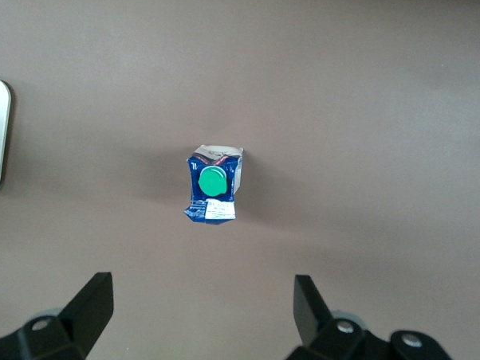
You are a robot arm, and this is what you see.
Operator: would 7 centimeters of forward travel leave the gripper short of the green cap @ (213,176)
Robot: Yep
